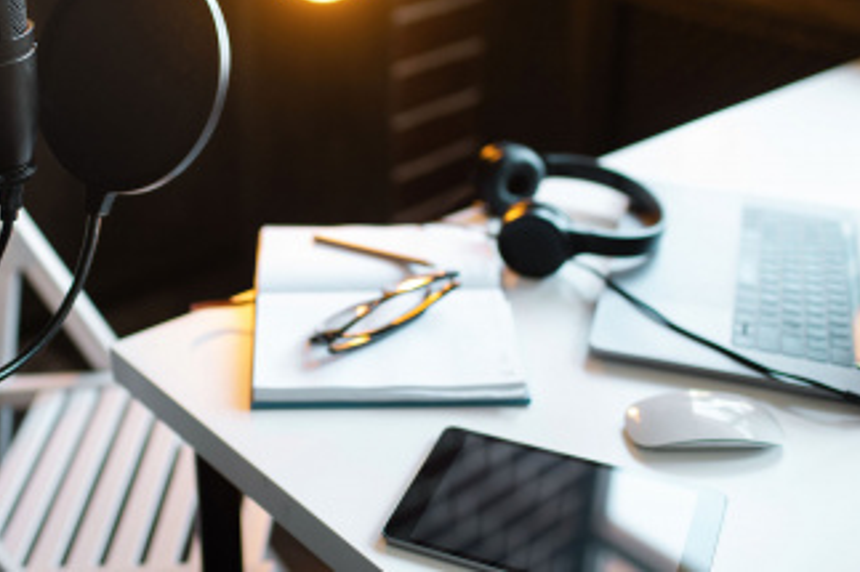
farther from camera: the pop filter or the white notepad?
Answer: The white notepad
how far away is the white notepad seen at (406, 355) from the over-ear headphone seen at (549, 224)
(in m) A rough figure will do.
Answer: 0.2 metres
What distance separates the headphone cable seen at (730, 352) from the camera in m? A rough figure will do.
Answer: 1.4 metres
